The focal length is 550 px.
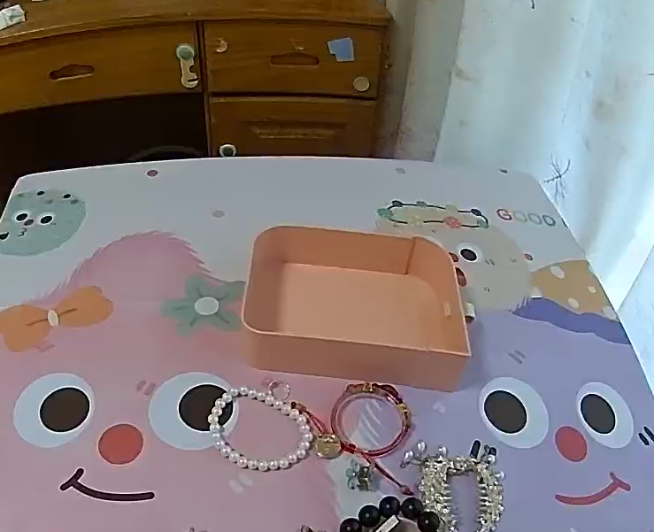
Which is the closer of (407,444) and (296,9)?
(407,444)

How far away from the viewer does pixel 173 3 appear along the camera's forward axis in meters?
0.935

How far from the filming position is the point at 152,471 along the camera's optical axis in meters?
0.351

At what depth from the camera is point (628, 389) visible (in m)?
0.473

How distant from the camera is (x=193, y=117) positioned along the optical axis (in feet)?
3.979

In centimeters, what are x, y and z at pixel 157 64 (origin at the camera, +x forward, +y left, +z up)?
(95.4, 29.1, 39.6)

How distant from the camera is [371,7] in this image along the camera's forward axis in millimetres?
994

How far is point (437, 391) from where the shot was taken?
17.15 inches

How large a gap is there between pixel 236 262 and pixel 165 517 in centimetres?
25.6

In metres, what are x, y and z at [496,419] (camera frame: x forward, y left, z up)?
(0.424, -0.144, -0.116)

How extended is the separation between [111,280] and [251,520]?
0.266 m

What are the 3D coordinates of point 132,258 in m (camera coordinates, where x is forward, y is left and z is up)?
(0.507, 0.186, 0.011)

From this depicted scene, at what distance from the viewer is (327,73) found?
1.023 metres

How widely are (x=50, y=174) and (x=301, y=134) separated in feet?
1.955

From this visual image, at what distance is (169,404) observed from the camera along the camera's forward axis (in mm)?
394

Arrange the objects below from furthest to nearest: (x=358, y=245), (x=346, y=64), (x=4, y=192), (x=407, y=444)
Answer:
(x=4, y=192) → (x=346, y=64) → (x=358, y=245) → (x=407, y=444)

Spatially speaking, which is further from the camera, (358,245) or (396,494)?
(358,245)

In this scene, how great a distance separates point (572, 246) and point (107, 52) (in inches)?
32.71

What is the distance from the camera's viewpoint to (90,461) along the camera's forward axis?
0.349 m

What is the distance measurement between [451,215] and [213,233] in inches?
10.49

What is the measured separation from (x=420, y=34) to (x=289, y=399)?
0.698 meters

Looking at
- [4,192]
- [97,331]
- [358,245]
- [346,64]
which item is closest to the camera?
[97,331]

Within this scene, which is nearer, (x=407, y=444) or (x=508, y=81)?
(x=407, y=444)
